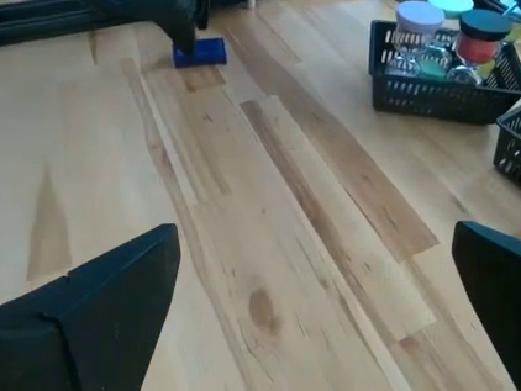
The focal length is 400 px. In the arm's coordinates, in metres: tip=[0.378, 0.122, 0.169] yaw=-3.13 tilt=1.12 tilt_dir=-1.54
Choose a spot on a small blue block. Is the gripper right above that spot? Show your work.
Small blue block: at (209, 56)
Going straight down, the gripper lands: below the image
Gap right in the image ≈ -0.111 m
Gap up in the image ≈ 0.359 m
Image right, in the arm's axes = (cos(yaw), sin(yaw)) = (cos(-3.13), sin(-3.13)) = (-1.000, -0.012)
Image up, in the arm's axes = (-sin(yaw), cos(yaw)) = (0.012, -1.000)
Move = gap right · image right + gap up · image up = -0.111 · (-1.000, -0.012) + 0.359 · (0.012, -1.000) = (0.115, -0.358) m
Goal = tip + move = (0.378, 0.122) + (0.115, -0.358) = (0.493, -0.236) m
Distance to move = √(0.115² + (-0.358)²) = 0.376 m
Lined up (within 0.02 m)? 0.376 ≥ 0.02, so no
